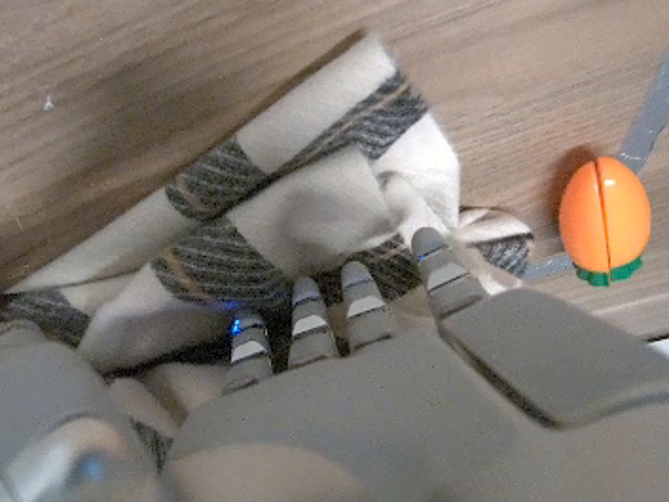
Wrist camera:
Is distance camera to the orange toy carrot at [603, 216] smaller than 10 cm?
Nope.
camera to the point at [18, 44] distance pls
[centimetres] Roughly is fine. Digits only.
12
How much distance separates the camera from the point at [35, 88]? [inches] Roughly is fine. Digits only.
5
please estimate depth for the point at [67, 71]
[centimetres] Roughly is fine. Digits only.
13
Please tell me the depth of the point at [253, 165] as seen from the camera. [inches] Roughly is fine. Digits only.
6
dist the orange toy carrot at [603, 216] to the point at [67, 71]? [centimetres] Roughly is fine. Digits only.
25
